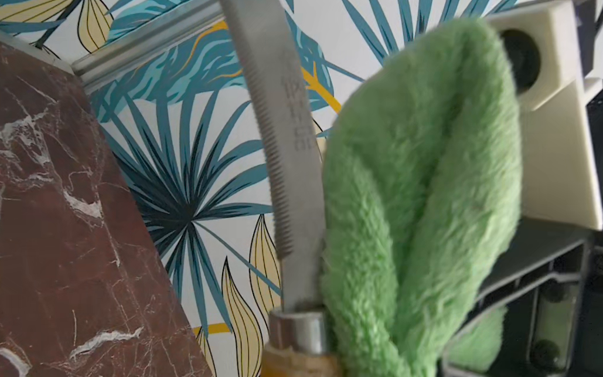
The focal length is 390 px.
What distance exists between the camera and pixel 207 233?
0.662m

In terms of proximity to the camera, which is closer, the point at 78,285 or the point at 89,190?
the point at 78,285

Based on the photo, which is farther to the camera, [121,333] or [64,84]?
[64,84]

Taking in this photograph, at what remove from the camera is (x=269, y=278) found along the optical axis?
65.7cm

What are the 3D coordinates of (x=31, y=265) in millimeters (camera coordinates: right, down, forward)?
(-242, 65, 350)

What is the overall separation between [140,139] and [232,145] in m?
0.158

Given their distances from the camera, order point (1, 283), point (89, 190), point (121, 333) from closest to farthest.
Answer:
point (1, 283)
point (121, 333)
point (89, 190)

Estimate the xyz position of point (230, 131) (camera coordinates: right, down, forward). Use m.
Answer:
(-0.117, -0.087, 0.660)

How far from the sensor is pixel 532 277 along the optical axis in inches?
4.86

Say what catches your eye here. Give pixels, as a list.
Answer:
- raised sickle [286,136]

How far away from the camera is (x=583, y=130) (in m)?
0.143

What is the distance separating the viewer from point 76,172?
0.484 meters

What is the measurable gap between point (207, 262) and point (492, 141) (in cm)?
62.2

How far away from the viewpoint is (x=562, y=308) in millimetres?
131

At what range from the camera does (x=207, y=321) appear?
0.662m

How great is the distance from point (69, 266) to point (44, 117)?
0.181 metres

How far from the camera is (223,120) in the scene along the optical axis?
66.0cm

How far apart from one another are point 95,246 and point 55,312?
0.360 feet
